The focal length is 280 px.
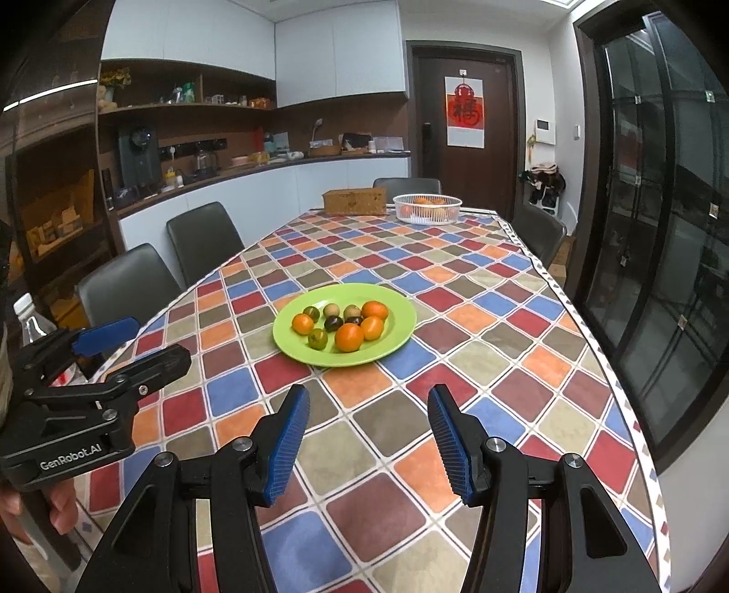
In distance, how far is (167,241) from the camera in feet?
3.150

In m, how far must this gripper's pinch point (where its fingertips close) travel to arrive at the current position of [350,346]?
0.239

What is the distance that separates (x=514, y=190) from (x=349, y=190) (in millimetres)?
1711

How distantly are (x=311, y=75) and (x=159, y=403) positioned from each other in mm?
2303

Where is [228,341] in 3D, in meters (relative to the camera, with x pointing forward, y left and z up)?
(0.421, 0.231, -0.045)

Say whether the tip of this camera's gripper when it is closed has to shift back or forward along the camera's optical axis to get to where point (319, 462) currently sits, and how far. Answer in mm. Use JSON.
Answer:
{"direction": "forward", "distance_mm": 119}

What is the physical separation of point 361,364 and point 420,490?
0.186 metres

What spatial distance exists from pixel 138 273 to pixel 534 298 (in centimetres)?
116.8

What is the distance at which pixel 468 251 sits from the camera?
71.0cm

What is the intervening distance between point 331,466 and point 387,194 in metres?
1.350

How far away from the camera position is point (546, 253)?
63.1 cm

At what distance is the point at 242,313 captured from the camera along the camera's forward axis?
49.8 cm

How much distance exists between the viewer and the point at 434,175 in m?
2.248

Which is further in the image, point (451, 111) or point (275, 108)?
point (451, 111)

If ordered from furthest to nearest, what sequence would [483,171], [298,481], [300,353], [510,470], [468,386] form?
1. [483,171]
2. [300,353]
3. [468,386]
4. [298,481]
5. [510,470]

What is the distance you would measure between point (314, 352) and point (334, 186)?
197.0cm

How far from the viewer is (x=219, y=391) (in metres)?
0.329

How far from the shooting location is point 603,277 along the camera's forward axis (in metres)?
1.392

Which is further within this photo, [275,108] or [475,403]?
[275,108]

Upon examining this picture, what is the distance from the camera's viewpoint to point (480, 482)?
66mm

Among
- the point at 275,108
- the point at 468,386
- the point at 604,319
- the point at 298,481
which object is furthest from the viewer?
the point at 275,108

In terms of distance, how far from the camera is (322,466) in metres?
0.244

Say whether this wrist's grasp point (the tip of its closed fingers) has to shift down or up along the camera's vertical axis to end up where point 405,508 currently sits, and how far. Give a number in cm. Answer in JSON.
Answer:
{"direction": "down", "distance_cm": 13.4}

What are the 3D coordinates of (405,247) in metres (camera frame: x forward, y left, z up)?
(0.734, -0.097, 0.178)

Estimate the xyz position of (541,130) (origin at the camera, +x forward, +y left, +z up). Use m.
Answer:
(1.610, -1.423, 1.512)

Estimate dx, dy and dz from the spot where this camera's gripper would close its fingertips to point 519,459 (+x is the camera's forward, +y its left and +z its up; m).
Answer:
(-0.060, -0.045, -0.008)

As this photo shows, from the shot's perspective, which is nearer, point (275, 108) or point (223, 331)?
point (223, 331)
